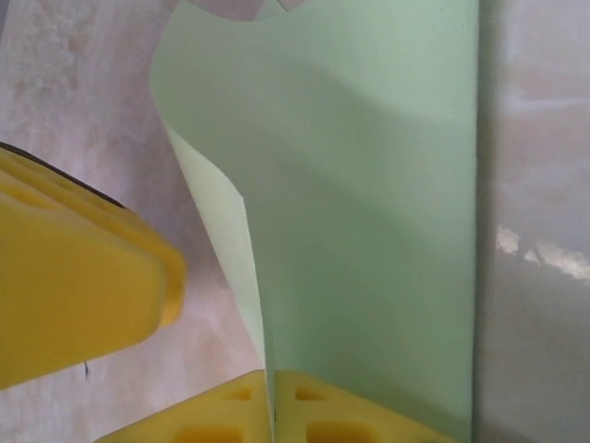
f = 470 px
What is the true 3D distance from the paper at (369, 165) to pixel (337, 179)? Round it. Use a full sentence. The straight-line distance between the paper at (369, 165) and pixel (337, 179) is 1 cm.
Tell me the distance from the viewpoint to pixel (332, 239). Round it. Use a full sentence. Pixel (332, 239) is at a depth of 10 cm.
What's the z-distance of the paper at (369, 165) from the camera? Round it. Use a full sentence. The distance between the lens and the paper at (369, 165) is 10 cm.
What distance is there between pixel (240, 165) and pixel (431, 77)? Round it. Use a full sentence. From pixel (240, 165) to pixel (431, 77) it is 6 cm.
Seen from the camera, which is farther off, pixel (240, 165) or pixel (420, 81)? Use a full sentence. In this photo, of pixel (240, 165) and pixel (420, 81), the more distant one is pixel (240, 165).
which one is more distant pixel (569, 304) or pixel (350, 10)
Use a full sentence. Of pixel (569, 304) and pixel (350, 10), the one farther from the camera is pixel (350, 10).
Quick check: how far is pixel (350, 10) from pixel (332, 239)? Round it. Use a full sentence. The vector from pixel (350, 10) to pixel (332, 239) has a length of 5 cm.
